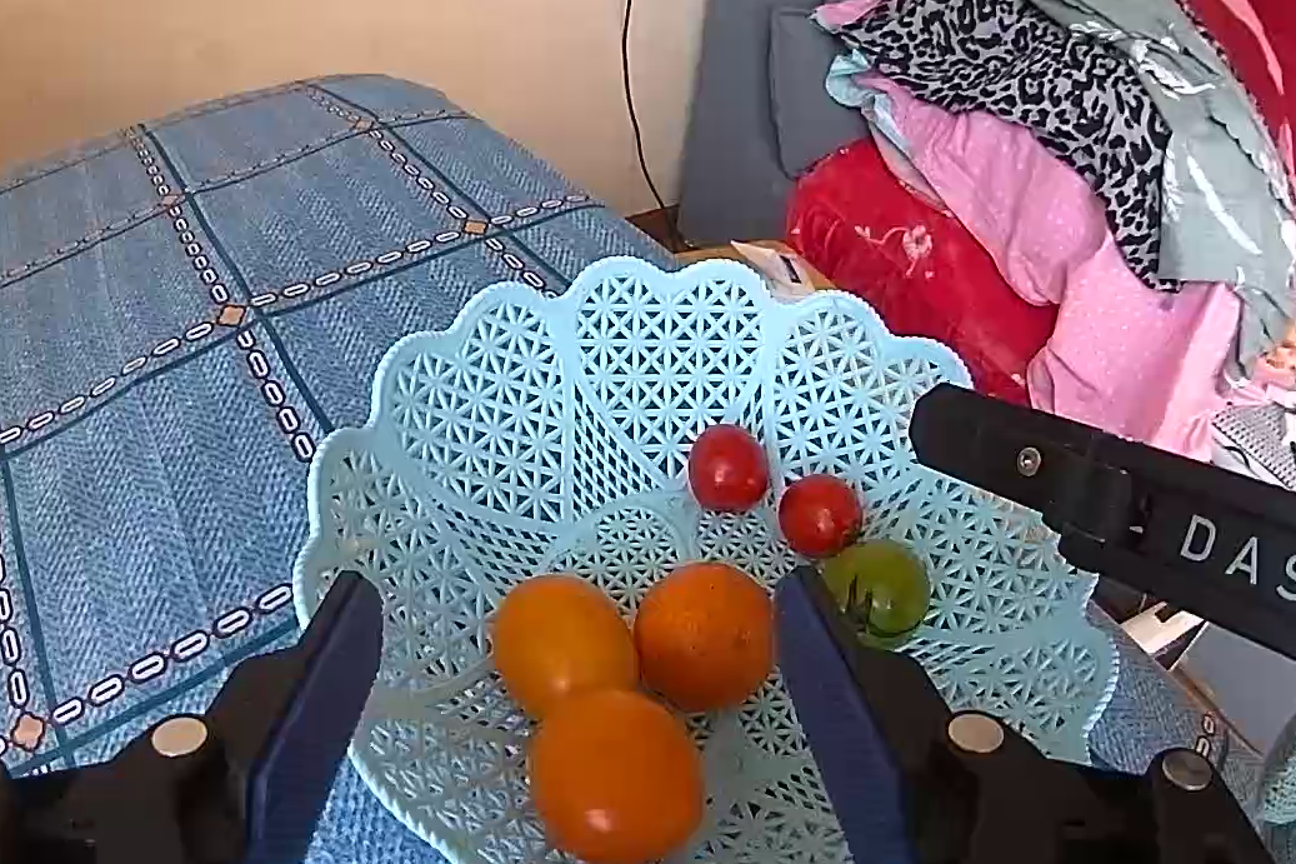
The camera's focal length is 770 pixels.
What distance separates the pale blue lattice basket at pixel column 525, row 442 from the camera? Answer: 247 mm
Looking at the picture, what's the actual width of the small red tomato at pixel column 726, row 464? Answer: 26 mm
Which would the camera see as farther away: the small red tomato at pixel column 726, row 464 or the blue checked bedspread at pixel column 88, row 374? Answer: The blue checked bedspread
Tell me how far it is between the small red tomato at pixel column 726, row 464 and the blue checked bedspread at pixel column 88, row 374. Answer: 259 mm
